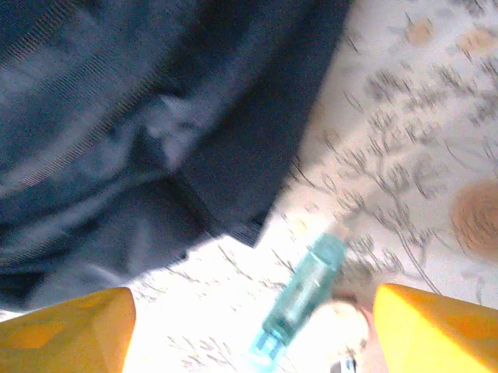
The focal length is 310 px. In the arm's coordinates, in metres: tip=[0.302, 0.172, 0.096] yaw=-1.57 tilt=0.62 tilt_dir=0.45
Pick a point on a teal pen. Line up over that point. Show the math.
Teal pen: pixel (299, 295)
Where the gripper would land: (293, 268)
Gap right in the image ≈ 0.003 m
Gap up in the image ≈ -0.014 m
Image right, in the arm's axes = (cos(yaw), sin(yaw)) = (cos(-1.57), sin(-1.57)) = (0.001, -1.000)
Image up, in the arm's axes = (-sin(yaw), cos(yaw)) = (1.000, 0.001)
Move = gap right × image right + gap up × image up = 0.003 × (0.001, -1.000) + (-0.014) × (1.000, 0.001) = (-0.014, -0.003) m
New position = tip + move = (0.302, 0.172) + (-0.014, -0.003) = (0.288, 0.169) m
Length of the move = √((-0.014)² + (-0.003)²) = 0.014 m
Lined up to begin with (within 0.02 m)? 0.014 < 0.02, so yes
